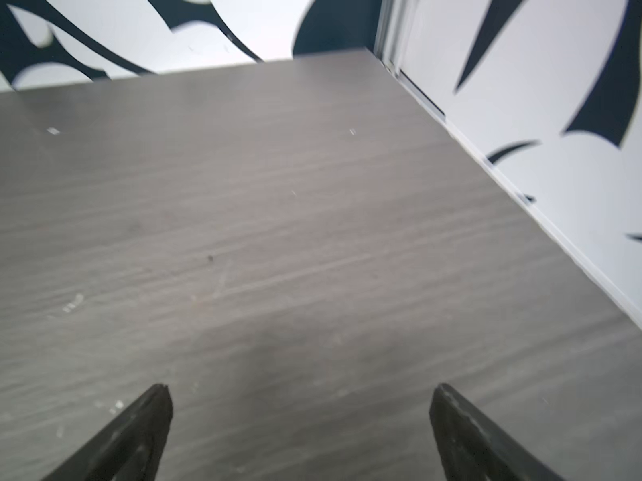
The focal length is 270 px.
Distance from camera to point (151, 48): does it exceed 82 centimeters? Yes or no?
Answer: no
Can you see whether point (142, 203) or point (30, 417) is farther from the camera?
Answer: point (142, 203)
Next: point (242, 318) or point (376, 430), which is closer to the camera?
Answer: point (376, 430)
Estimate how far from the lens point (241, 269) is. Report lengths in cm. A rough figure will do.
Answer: about 18 centimeters
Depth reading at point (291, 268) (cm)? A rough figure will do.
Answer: about 19 centimeters
